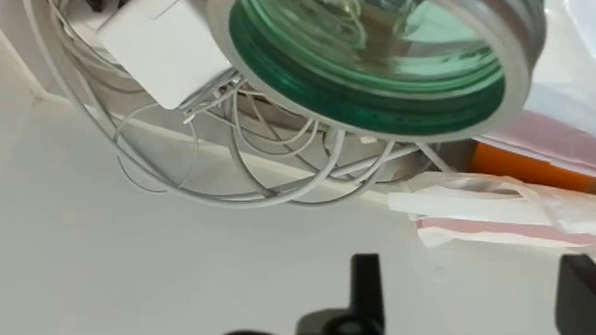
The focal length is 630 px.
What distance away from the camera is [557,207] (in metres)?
0.45

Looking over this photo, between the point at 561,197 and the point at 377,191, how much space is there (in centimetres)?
14.7

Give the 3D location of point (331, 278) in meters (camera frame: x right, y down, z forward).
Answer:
(0.029, 0.097, 0.542)

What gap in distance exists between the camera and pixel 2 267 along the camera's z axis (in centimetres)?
54.1

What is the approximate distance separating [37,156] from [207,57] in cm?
22.4

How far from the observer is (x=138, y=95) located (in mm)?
535

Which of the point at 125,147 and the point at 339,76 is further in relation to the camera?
the point at 125,147

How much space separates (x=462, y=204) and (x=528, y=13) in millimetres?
345

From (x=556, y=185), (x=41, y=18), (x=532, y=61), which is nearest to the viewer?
(x=532, y=61)

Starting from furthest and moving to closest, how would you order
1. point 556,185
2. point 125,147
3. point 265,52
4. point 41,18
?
point 125,147 → point 41,18 → point 556,185 → point 265,52

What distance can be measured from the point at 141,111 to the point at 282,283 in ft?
0.59

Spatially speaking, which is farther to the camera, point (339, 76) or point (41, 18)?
point (41, 18)

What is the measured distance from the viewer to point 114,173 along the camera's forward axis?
56.6cm

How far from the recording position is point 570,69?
1.189 ft

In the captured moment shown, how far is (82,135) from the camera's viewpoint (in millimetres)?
577

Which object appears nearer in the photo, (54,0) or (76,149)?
(54,0)

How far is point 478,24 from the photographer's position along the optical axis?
13.8cm

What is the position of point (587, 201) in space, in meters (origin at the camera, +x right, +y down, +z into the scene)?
(0.214, 0.025, 0.450)

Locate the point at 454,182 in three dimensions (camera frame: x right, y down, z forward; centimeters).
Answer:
(11.9, 1.1, 47.1)

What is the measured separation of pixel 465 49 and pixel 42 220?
0.46 metres

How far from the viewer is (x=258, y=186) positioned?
499 millimetres

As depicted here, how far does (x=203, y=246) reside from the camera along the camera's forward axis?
1.793ft

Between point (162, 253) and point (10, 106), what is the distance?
0.578 ft
